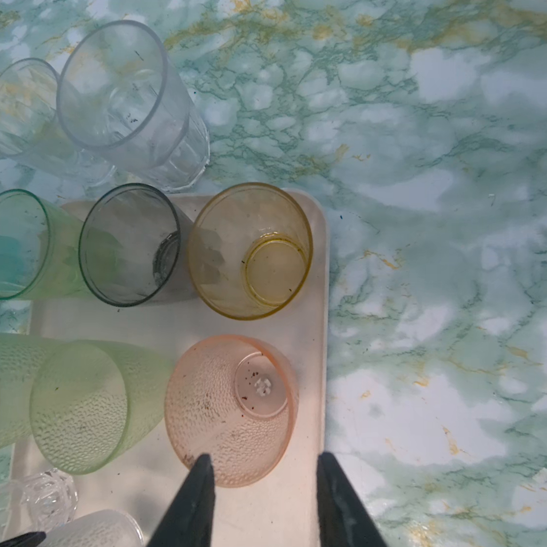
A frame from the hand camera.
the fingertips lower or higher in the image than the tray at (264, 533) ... higher
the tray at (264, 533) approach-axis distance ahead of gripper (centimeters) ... 7.4
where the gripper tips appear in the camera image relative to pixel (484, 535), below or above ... above
